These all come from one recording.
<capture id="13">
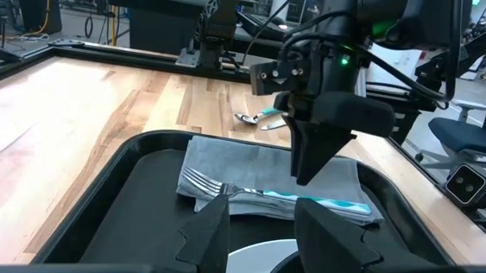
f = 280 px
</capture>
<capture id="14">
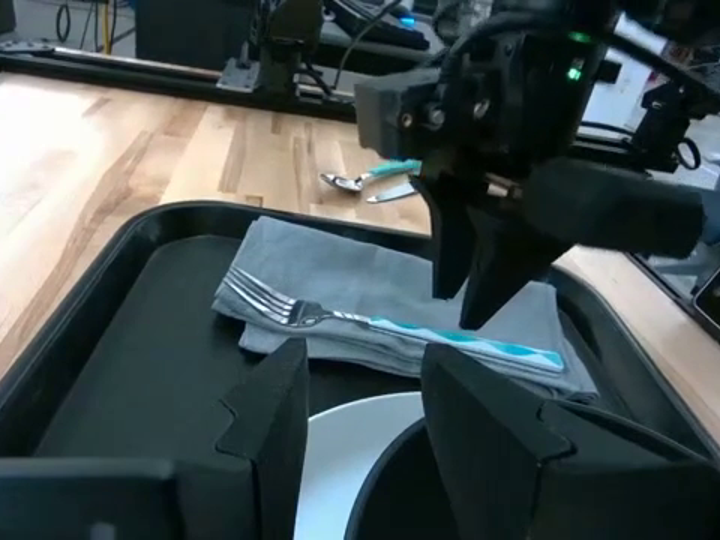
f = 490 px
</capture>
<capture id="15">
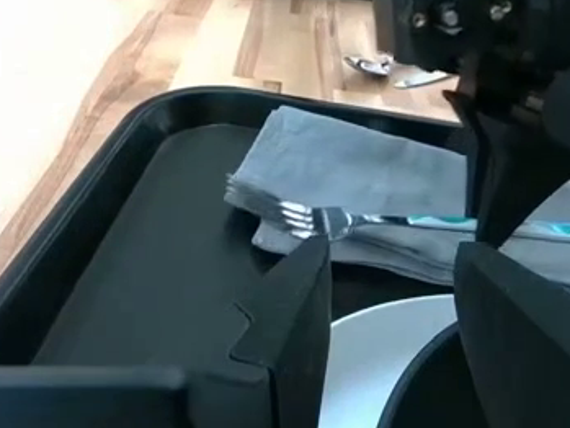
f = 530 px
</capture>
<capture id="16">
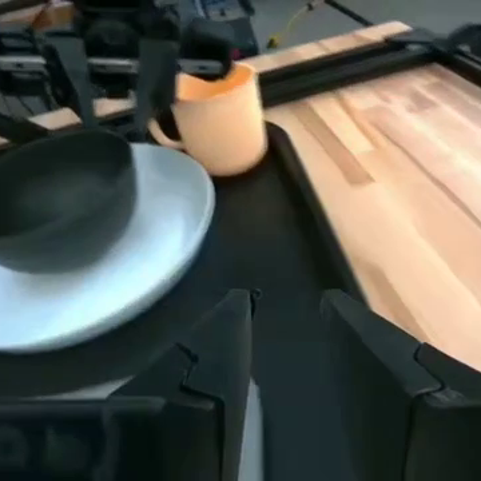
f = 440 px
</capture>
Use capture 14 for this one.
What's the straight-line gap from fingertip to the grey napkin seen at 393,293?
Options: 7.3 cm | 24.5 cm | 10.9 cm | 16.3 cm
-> 24.5 cm
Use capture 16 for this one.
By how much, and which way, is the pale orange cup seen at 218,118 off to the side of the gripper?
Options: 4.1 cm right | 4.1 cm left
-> 4.1 cm left
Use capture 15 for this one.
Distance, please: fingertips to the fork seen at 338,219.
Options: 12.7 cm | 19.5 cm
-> 19.5 cm
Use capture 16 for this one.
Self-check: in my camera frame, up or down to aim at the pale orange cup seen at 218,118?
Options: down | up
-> up
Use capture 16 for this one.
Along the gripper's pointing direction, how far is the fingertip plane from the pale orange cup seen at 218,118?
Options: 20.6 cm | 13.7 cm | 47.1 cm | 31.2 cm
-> 31.2 cm
